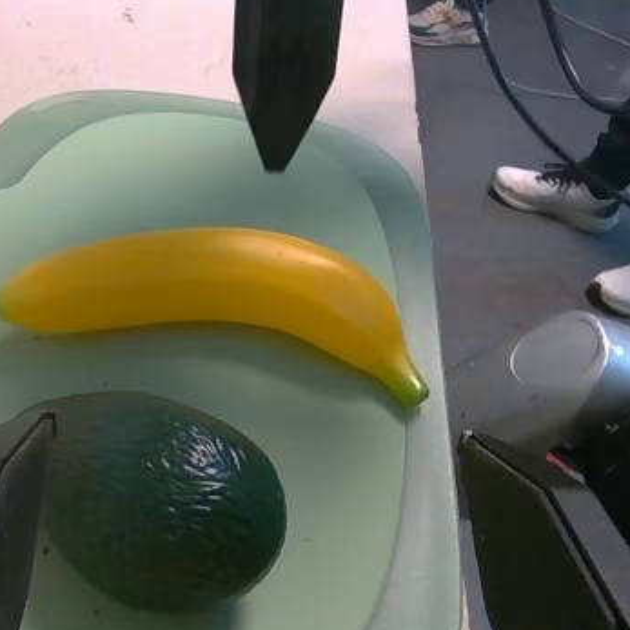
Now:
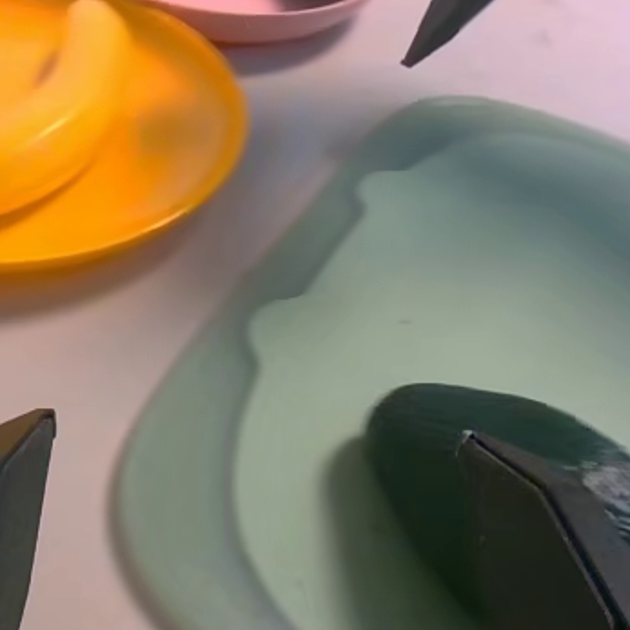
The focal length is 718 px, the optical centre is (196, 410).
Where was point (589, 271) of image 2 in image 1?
hidden
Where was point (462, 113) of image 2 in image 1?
[61, 112]
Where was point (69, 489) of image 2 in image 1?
out of view
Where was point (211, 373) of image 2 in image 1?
out of view
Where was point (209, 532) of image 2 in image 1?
out of view
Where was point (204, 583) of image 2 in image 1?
out of view
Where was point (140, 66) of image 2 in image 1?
out of view
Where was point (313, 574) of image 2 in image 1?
out of view
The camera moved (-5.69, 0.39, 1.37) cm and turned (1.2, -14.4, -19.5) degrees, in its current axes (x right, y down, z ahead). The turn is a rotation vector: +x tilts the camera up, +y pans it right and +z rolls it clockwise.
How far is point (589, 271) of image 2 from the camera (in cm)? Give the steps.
Match in image 1: hidden, so can't triangulate
Depth by eye ≈ 28.4 cm
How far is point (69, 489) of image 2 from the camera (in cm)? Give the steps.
Match in image 1: out of view, so can't triangulate
Depth by eye ≈ 21.4 cm
